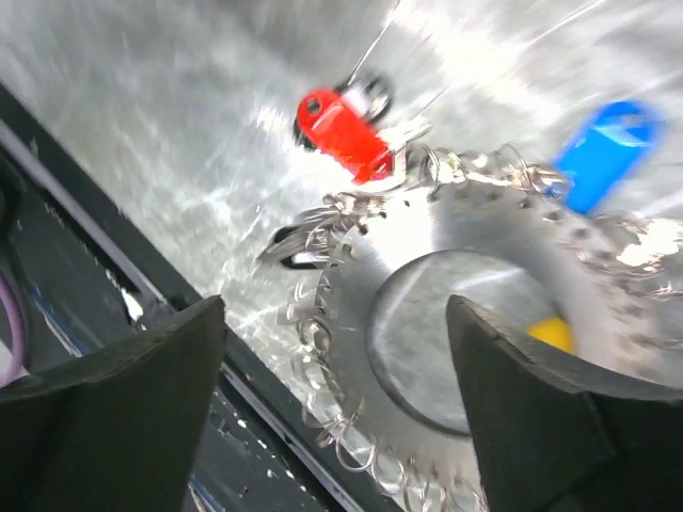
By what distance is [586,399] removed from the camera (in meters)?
0.063

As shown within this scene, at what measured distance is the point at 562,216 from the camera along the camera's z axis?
16.2 centimetres

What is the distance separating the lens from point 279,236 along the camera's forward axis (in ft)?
0.698

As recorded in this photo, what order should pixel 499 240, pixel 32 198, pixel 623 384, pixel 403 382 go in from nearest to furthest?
pixel 623 384, pixel 499 240, pixel 403 382, pixel 32 198

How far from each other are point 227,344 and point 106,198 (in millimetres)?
119

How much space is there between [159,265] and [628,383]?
240 millimetres

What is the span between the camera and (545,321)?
0.172 metres

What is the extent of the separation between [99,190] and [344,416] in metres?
0.200

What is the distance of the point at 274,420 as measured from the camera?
0.235m

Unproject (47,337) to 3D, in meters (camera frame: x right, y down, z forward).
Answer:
(-0.209, 0.058, 0.288)

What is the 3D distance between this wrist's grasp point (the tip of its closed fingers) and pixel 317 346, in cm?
7.1

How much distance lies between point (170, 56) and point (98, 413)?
20.3 centimetres

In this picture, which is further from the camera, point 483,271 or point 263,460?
point 263,460

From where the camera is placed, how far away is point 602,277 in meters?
0.162

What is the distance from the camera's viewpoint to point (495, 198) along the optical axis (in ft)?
0.551

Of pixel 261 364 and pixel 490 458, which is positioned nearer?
pixel 490 458

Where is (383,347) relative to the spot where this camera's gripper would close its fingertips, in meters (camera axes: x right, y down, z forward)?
(0.022, 0.026, 0.051)

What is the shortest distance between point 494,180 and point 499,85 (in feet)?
0.122

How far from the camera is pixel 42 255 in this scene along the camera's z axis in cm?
28.2

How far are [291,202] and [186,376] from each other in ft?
0.361

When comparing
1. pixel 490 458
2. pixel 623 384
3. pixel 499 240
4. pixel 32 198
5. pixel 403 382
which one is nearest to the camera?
pixel 623 384

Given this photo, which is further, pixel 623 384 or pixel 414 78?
pixel 414 78

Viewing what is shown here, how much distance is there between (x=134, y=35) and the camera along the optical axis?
227 millimetres

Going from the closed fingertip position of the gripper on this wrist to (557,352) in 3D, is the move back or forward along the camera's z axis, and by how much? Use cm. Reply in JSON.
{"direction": "back", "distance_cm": 5.5}

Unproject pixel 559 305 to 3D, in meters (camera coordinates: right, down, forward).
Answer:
(0.085, 0.021, 0.169)

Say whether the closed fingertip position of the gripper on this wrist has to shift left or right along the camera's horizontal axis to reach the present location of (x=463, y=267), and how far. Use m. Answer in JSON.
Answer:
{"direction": "right", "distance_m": 0.055}

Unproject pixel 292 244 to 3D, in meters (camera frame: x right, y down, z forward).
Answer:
(-0.028, -0.005, 0.210)
